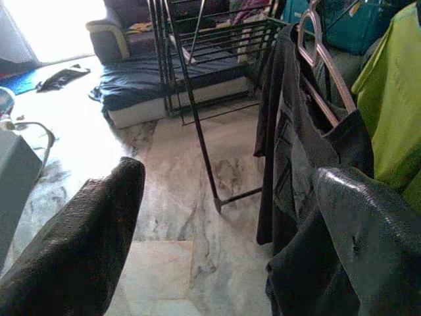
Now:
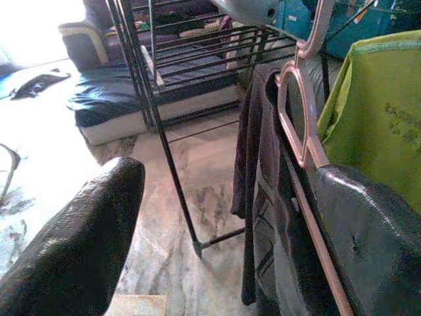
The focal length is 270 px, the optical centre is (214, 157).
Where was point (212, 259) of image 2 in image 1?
[230, 214]
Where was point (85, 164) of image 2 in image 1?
[112, 144]
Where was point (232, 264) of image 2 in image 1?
[247, 218]
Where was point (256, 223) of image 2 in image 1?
[277, 147]
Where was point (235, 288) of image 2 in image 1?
[250, 234]
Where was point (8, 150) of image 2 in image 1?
[45, 130]
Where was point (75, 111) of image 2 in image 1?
[105, 96]
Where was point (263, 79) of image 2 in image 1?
[286, 34]
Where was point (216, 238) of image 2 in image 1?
[234, 197]
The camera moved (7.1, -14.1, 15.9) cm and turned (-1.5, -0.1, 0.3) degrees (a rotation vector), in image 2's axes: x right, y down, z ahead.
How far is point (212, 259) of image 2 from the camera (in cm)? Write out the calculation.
Same point in image 1: (230, 214)
Lens distortion: small
With the camera's turn undone = (230, 214) rotated by (1.5, 0.1, -0.3) degrees = (231, 207)
Disparity in y = 207 - 259 = -52 px
Pixels from centre = 207 - 157 = 50 px
Depth = (focal length * move down - pixels from centre * move ahead) / disparity = (270 * (-14.1) - 50 * 15.9) / (-52) = (-3807 - 795) / (-52) = -4602 / (-52) = 88.5 cm
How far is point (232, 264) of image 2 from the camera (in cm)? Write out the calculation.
Same point in image 1: (247, 218)
Lens distortion: small
With the camera's turn undone = (247, 218) rotated by (1.5, 0.1, -0.3) degrees = (248, 210)
Disparity in y = 210 - 264 = -54 px
Pixels from centre = 210 - 157 = 53 px
Depth = (focal length * move down - pixels from centre * move ahead) / disparity = (270 * (-14.1) - 53 * 15.9) / (-54) = (-3807 - 842.7) / (-54) = -4649.7 / (-54) = 86.1 cm
